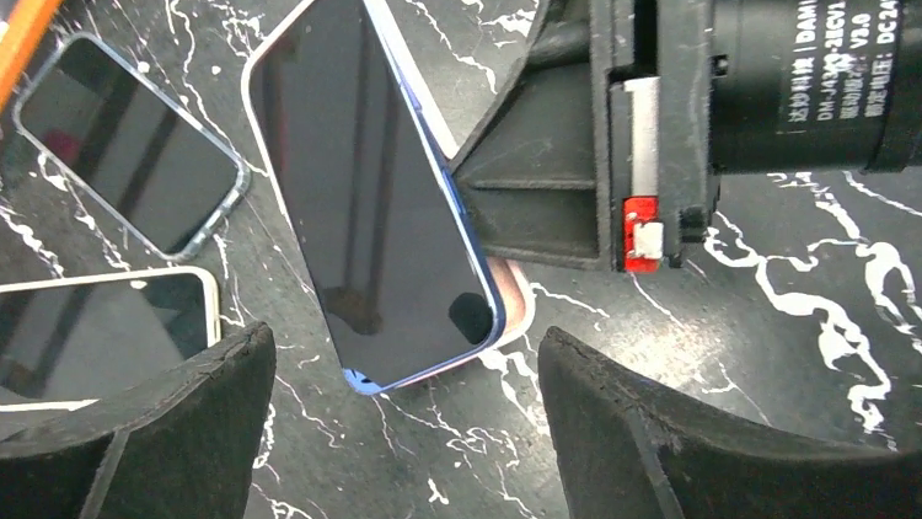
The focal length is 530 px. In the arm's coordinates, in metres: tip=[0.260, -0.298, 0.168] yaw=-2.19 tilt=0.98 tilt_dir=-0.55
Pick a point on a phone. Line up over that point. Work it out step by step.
Phone: at (80, 336)
Spot straight below the gripper: (416, 335)
Gap right in the image ~ -0.208 m
Gap up in the image ~ -0.005 m
Image right, in the arm's axes = (cos(yaw), sin(yaw)) = (cos(-2.19), sin(-2.19)) = (-0.580, -0.814)
Image up, in the arm's axes = (-sin(yaw), cos(yaw)) = (0.814, -0.580)
Move = gap right * image right + gap up * image up = -0.208 * (-0.580, -0.814) + (-0.005) * (0.814, -0.580) = (0.117, 0.172) m
Target = tip + move = (0.260, -0.298) + (0.117, 0.172) = (0.377, -0.126) m
Length of the move = sqrt(0.117**2 + 0.172**2) = 0.208 m
Already lined up (within 0.02 m)? 0.208 >= 0.02, so no
